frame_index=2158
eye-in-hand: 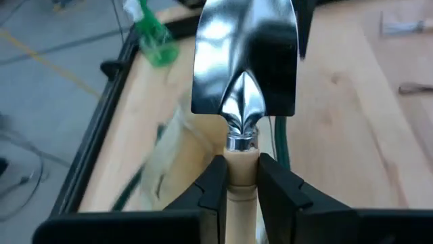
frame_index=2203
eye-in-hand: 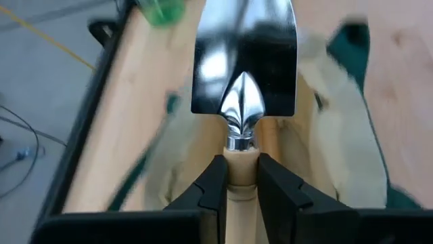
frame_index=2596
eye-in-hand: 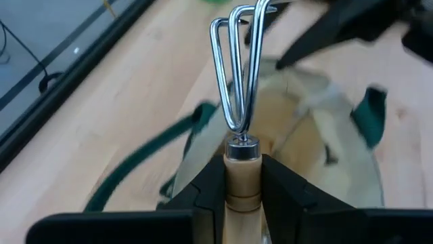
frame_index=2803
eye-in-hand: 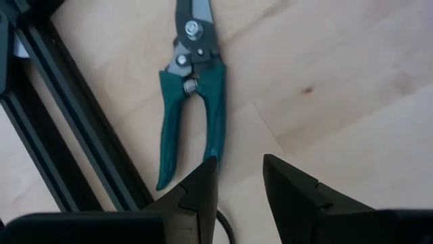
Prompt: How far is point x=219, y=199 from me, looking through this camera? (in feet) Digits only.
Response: 0.6

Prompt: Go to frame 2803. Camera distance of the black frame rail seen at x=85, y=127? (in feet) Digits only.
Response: 0.6

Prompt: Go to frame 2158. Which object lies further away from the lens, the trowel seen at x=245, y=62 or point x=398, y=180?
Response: point x=398, y=180

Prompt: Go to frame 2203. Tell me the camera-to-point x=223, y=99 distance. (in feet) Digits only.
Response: 0.3

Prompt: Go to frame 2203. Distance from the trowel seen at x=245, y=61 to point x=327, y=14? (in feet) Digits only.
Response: 1.0

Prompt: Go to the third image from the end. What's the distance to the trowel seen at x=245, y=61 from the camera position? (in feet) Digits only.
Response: 0.3

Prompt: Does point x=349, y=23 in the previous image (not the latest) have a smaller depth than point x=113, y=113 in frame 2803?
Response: yes

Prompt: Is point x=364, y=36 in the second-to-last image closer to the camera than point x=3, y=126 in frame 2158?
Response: yes

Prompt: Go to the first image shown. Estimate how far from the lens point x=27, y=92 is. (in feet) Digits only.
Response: 8.1

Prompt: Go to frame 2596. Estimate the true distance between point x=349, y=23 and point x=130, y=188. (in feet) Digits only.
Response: 0.9

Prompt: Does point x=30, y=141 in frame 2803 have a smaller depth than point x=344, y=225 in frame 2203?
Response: no

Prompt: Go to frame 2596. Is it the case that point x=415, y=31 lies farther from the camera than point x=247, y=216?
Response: yes

